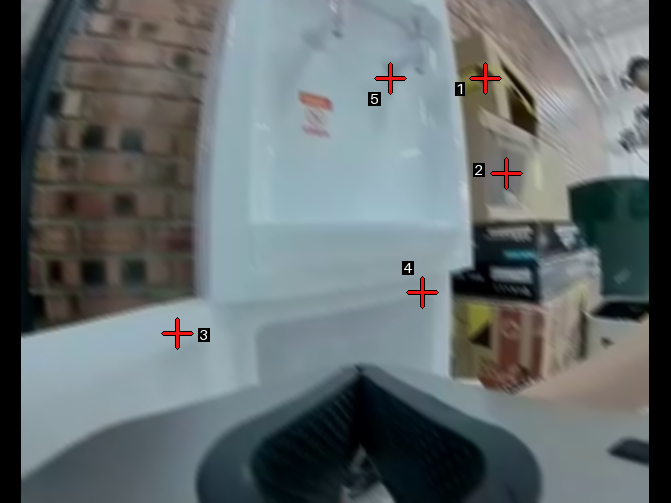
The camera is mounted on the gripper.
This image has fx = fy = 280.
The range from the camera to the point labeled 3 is 0.178m.
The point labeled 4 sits 0.344m from the camera.
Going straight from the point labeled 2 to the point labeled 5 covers 0.366m.
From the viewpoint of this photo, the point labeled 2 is 0.516m away.
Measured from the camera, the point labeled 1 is 0.503m away.
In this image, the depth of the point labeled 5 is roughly 0.300m.
